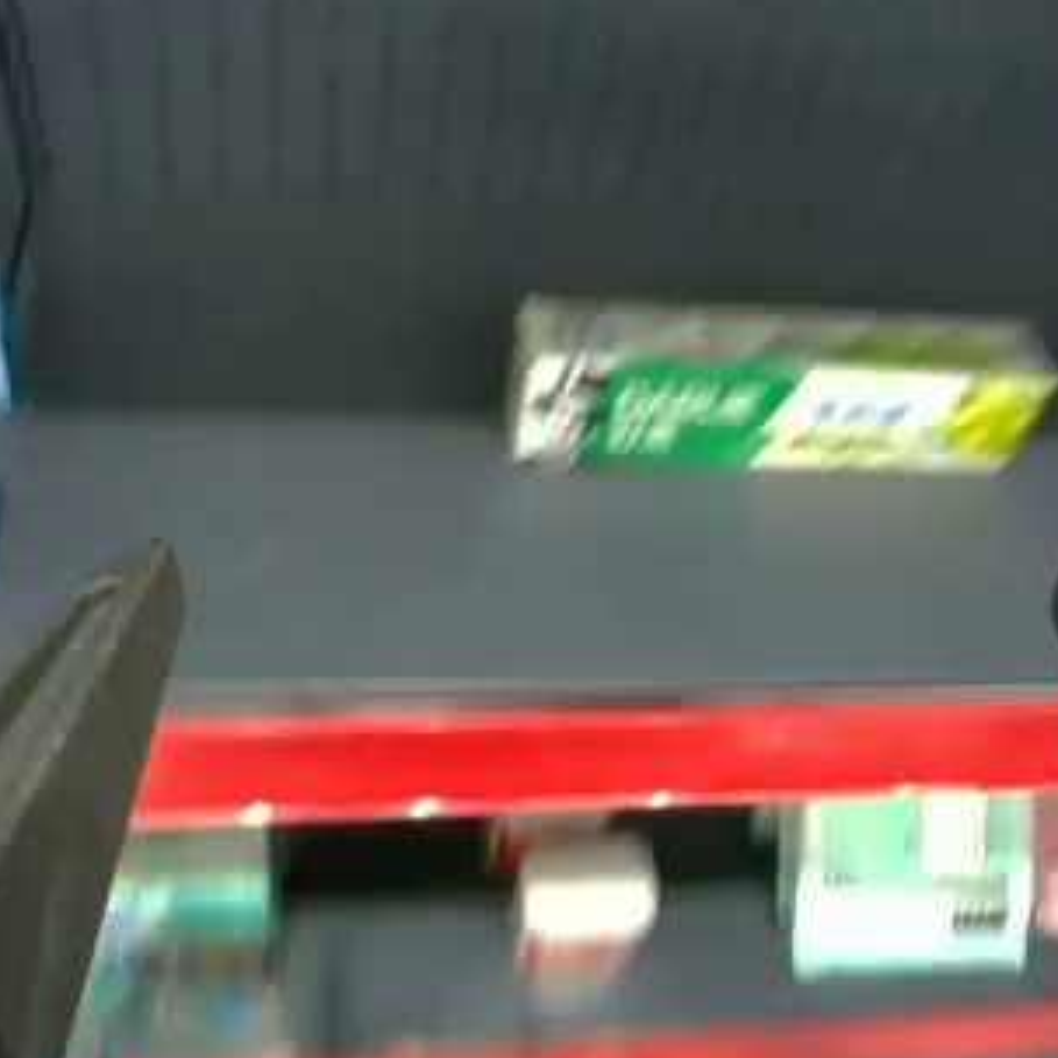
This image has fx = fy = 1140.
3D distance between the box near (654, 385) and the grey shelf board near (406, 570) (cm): 11.8
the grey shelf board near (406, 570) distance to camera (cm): 41.4
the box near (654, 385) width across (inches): 2.4
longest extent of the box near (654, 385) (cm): 22.4
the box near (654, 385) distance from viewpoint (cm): 43.3
